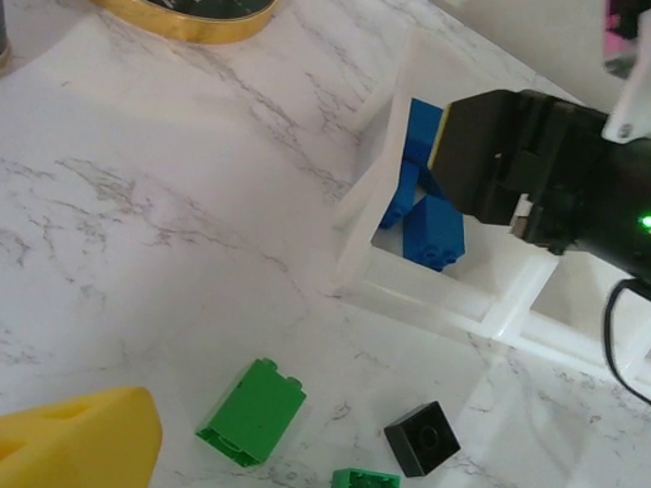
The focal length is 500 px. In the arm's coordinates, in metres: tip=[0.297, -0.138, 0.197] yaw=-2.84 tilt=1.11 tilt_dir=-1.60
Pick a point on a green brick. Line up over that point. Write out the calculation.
Green brick: at (244, 429)
Where the gripper would land: (191, 479)
Gap right in the picture: about 0.013 m
Gap up in the picture: about 0.020 m
Picture right, in the arm's axes = (cos(yaw), sin(yaw)) = (cos(-2.84), sin(-2.84)) = (-0.955, -0.297)
Picture up, in the arm's axes = (-sin(yaw), cos(yaw)) = (0.297, -0.955)
Move = gap right * picture right + gap up * picture up = 0.013 * (-0.955, -0.297) + 0.020 * (0.297, -0.955) = (-0.006, -0.023) m
New position = tip + move = (0.297, -0.138) + (-0.006, -0.023) = (0.291, -0.161) m
Distance to move = sqrt((-0.006)^2 + (-0.023)^2) = 0.024 m
Lined up already (within 0.02 m)? 0.024 >= 0.02, so no
